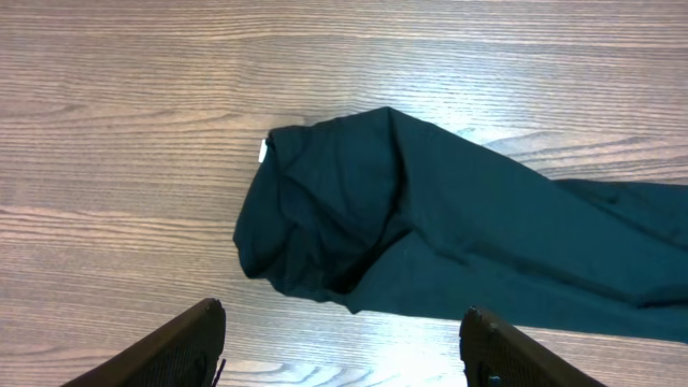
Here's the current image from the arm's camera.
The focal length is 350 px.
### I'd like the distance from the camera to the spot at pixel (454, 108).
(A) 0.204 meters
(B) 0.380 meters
(B)

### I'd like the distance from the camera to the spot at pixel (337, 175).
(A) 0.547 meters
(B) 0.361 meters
(B)

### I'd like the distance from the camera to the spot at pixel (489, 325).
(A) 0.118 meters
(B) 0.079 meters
(B)

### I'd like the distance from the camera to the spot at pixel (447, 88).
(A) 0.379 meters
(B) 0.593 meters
(A)

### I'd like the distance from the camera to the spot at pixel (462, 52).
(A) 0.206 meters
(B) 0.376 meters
(B)

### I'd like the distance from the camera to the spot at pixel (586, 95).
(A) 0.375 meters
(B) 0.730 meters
(A)

